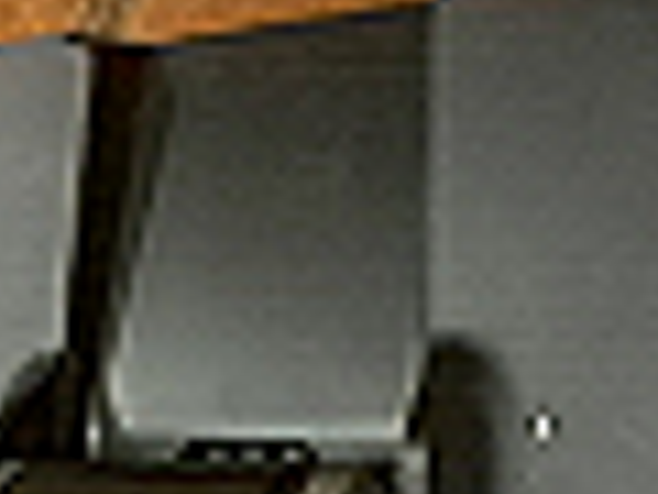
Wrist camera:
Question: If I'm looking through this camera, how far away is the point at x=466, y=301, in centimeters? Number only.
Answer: 42.5

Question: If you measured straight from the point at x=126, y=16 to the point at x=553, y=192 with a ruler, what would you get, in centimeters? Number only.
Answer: 54.6

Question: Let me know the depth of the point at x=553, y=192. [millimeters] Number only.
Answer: 426

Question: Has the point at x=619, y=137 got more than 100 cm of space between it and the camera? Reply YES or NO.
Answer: NO

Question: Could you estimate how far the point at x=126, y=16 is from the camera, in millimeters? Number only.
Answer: 871

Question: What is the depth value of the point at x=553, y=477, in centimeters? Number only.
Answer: 38.8

